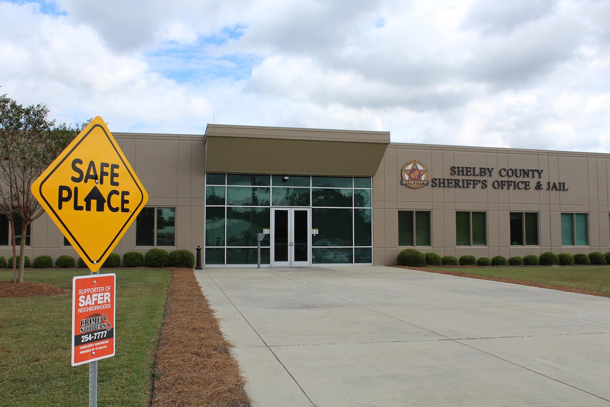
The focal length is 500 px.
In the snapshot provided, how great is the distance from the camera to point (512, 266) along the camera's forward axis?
80.3 feet

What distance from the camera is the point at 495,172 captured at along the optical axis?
2539 cm

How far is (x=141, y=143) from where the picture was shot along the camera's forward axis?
21906mm

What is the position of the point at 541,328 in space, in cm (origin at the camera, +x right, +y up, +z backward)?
(400, -211, -845)

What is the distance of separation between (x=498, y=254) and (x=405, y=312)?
1698 cm

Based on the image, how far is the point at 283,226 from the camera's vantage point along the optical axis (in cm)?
2277

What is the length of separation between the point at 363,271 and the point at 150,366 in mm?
15073

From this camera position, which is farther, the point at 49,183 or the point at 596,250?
the point at 596,250

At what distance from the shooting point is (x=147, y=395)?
488 centimetres

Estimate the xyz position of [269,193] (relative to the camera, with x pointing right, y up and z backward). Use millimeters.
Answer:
(-1632, 475, -22656)

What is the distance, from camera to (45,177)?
144 inches

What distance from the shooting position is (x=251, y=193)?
22.5 m

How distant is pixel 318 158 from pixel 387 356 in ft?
53.0

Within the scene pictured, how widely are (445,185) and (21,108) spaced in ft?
61.8

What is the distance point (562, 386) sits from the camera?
5.37 meters

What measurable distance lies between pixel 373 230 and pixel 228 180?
721 cm

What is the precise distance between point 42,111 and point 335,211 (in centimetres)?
1380

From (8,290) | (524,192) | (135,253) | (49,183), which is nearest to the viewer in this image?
(49,183)

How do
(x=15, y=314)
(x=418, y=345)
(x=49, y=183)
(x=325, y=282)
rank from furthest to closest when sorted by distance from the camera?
(x=325, y=282) → (x=15, y=314) → (x=418, y=345) → (x=49, y=183)

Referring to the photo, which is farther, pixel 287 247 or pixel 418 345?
pixel 287 247

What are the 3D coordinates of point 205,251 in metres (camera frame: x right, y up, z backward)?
(-4.39, -2.12, -21.97)

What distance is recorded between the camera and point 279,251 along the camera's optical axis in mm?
22641

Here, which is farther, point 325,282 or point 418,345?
point 325,282
